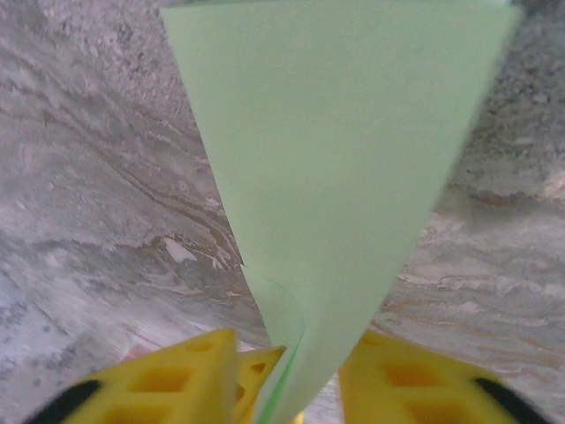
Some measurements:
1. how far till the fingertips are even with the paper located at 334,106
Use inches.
0.8 in.
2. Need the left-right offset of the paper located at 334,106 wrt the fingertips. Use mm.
Right by 12 mm.
